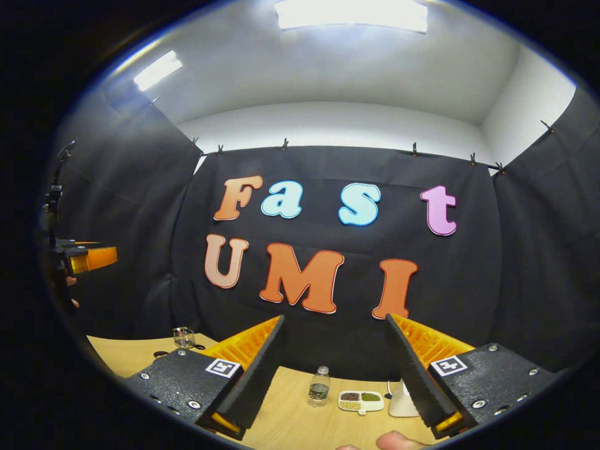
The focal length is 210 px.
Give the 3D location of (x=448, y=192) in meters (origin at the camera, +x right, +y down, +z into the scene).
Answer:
(0.736, -0.194, 0.795)

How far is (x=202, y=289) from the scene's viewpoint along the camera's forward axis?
0.944 m

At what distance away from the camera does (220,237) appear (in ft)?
3.248

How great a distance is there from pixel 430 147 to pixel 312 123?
1.287 meters

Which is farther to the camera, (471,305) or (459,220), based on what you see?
(459,220)

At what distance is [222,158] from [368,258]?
1131mm

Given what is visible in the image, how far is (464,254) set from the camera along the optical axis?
2.211 ft

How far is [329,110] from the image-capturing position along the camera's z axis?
1.981 m

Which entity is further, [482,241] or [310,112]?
[310,112]

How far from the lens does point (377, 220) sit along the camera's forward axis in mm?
838

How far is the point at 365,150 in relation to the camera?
0.974 m

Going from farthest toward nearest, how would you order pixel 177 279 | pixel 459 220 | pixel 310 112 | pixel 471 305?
pixel 310 112
pixel 177 279
pixel 459 220
pixel 471 305

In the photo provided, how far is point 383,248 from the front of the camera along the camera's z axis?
0.791 metres

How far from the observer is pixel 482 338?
1.580 feet

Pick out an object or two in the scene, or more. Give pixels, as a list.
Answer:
- glass jar [184, 337]
- table [302, 425]
- small bottle [319, 386]

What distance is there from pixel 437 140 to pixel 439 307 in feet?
6.345

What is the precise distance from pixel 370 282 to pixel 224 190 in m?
0.952

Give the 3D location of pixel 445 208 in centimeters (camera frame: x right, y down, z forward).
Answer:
(68.5, -9.6, 77.0)
